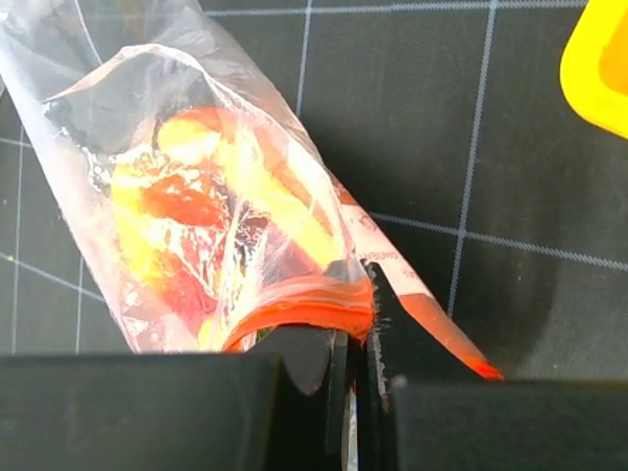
Q1. Identify the one closer to the camera: the spot at pixel (302, 82) or the spot at pixel (57, 267).
A1. The spot at pixel (302, 82).

Q2. How far away from the viewer does the spot at pixel (549, 45) sit? No need to be exact.
A2. Roughly 23 centimeters.

Q3. is the camera less than 10 centimeters away from the spot at pixel (625, 233)
A3. Nope.

Q4. the camera and the spot at pixel (419, 230) more than 50 centimeters apart?
A4. Nope.

Q5. What's the camera's distance to the spot at pixel (494, 346)? No need to be exact.
A5. Roughly 26 centimeters.

Q6. How far away from the viewer does the spot at pixel (448, 148) sit? No need to be exact.
A6. Roughly 26 centimeters.

Q7. What is the distance between the spot at pixel (494, 346) and the spot at pixel (57, 267), measured point to point? No need to be exact.
A7. Roughly 38 centimeters.

